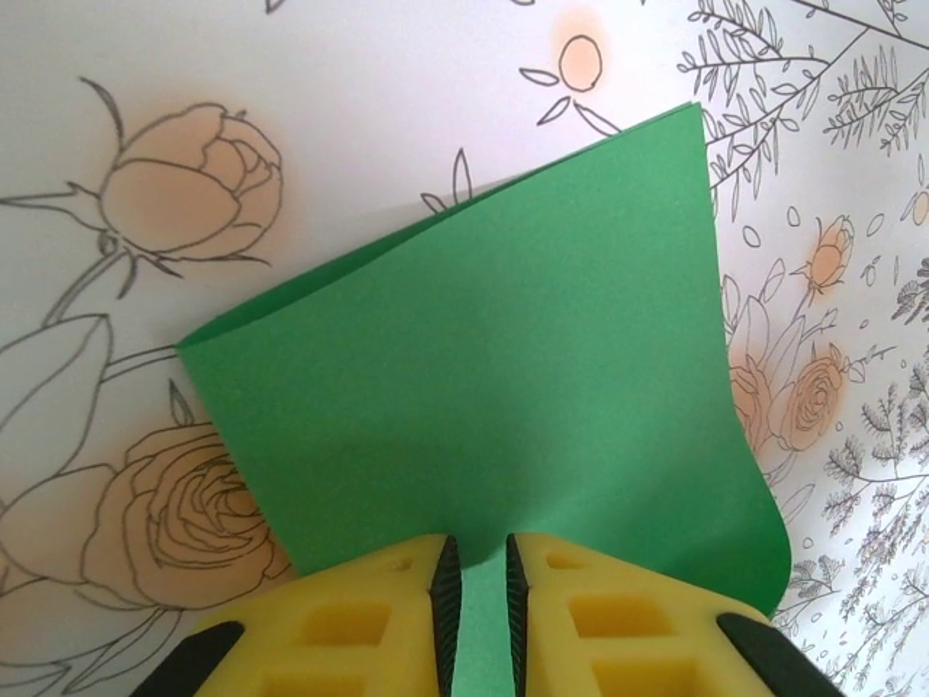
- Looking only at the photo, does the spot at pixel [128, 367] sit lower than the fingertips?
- no
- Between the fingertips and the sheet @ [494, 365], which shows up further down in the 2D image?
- the fingertips
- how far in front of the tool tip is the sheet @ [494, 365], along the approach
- 1.0 centimetres
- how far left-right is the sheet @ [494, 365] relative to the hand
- 0.2 centimetres to the right
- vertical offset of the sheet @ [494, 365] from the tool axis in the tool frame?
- 3.1 centimetres up
